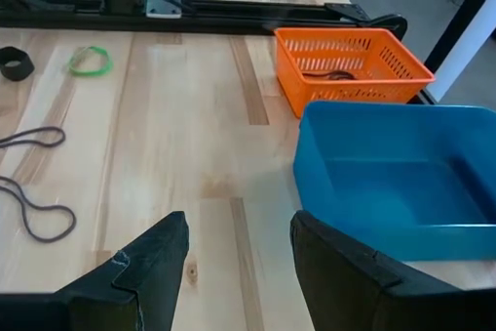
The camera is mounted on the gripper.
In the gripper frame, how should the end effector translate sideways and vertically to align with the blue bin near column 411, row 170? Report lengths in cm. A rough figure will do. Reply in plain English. In the tool frame, pointing the fingers straight at the blue bin near column 411, row 170 calls for a shift of 19 centimetres to the right and 5 centimetres down.
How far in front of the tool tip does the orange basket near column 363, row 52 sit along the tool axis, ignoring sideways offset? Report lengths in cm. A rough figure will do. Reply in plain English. The approach-axis offset between the TCP and the orange basket is 35 centimetres.
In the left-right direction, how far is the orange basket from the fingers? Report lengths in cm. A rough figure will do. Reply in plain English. For the fingers to line up with the orange basket, the hand should shift 18 centimetres to the right.
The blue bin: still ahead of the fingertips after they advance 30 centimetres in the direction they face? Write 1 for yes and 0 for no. 0
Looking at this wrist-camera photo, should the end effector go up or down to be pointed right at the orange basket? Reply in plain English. In the wrist camera frame, the gripper points at the orange basket by going up.
